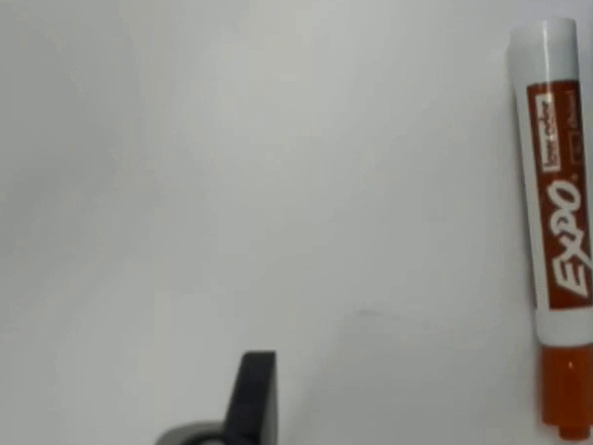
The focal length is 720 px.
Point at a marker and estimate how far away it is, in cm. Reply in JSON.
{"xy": [545, 85], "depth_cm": 21.0}
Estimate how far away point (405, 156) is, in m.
0.221
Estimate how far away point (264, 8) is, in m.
0.216
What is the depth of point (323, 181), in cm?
22.1
